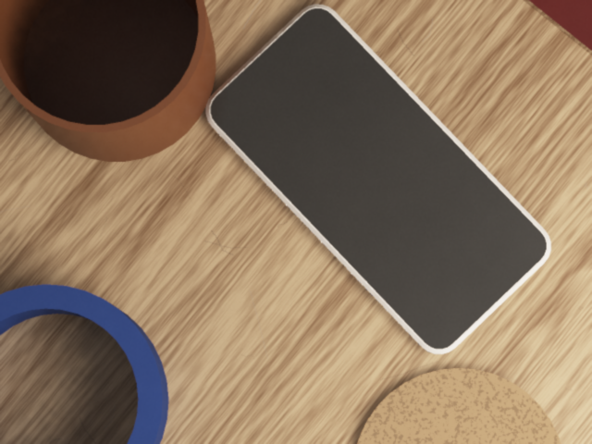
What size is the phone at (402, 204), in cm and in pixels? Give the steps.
True size ≈ 15.1 cm
Endpoints: (257, 52), (499, 305)
Size in the image = √((499 - 257)² + (305 - 52)²) = 350 px
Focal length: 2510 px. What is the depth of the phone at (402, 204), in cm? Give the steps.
Distance = focal length × true size / size in the image = 2510 × 15.1 / 350 = 108.3 cm
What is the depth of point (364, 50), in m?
1.091
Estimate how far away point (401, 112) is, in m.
1.089
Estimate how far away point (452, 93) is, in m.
1.098
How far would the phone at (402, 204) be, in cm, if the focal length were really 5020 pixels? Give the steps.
Distance = focal length × true size / size in the image = 5020 × 15.1 / 350 = 216.6 cm
